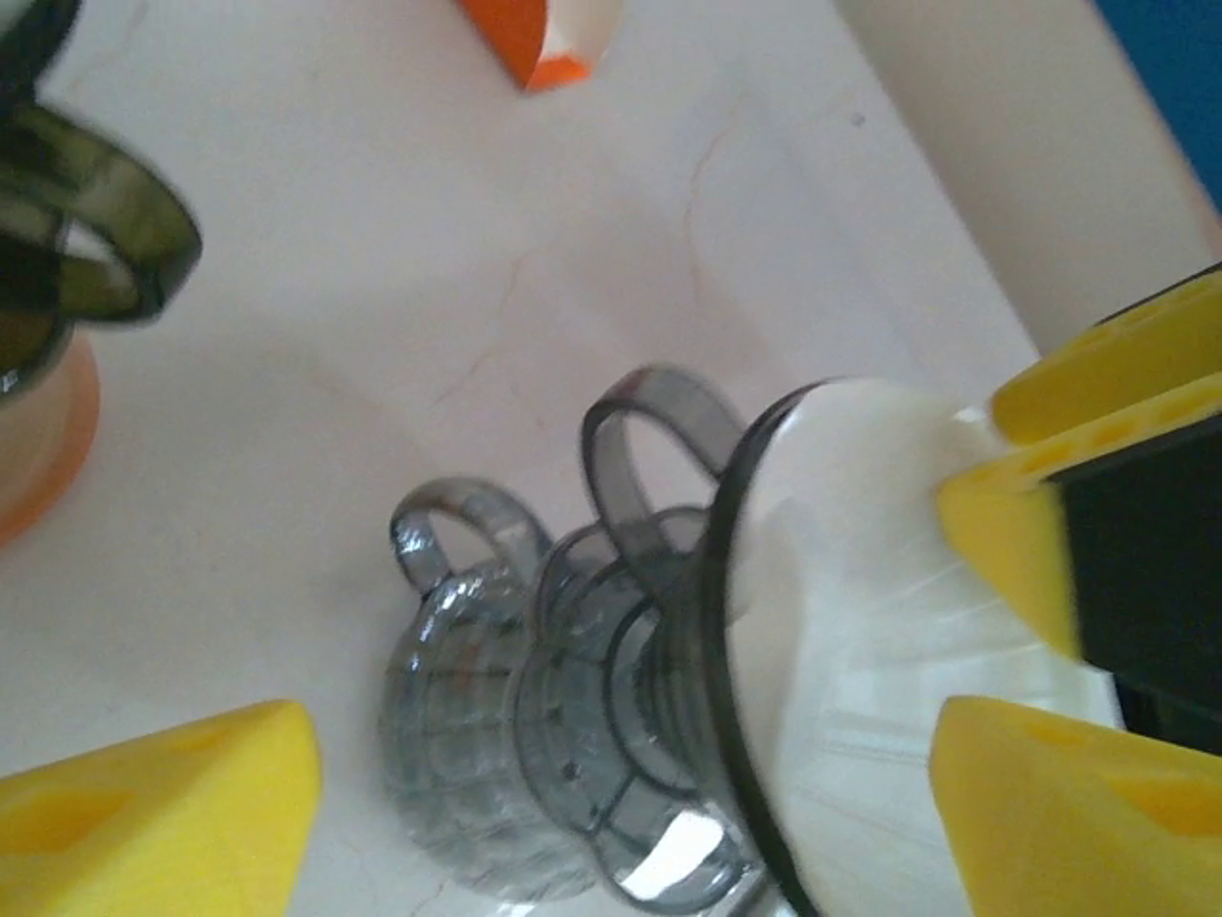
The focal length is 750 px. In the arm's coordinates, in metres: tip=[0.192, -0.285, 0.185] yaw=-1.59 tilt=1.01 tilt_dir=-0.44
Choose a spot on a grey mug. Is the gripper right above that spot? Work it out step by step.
Grey mug: at (443, 736)
Where the gripper would land: (315, 777)
Error right in the picture ≈ 0.023 m
Error up in the picture ≈ 0.010 m
Picture right, in the arm's axes = (cos(yaw), sin(yaw)) = (cos(-1.59), sin(-1.59)) = (-0.019, -1.000)
Picture up, in the arm's axes = (-sin(yaw), cos(yaw)) = (1.000, -0.019)
Move = error right · picture right + error up · picture up = 0.023 · (-0.019, -1.000) + 0.010 · (1.000, -0.019) = (0.010, -0.023) m
Target = tip + move = (0.192, -0.285) + (0.010, -0.023) = (0.202, -0.308) m
Distance to move = √(0.010² + (-0.023)²) = 0.025 m
Lined up (within 0.02 m)? 0.025 ≥ 0.02, so no
